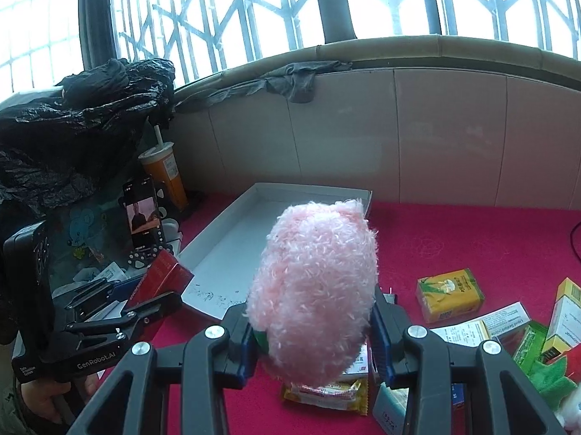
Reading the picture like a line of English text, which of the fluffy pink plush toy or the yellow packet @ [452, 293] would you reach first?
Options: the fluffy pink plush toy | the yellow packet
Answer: the fluffy pink plush toy
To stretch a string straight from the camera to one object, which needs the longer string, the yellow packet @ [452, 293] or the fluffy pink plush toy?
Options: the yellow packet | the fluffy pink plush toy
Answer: the yellow packet
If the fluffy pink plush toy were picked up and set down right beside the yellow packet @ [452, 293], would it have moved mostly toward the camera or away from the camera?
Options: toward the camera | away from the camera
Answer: away from the camera
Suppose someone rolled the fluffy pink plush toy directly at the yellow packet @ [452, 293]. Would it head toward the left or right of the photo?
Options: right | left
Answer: right
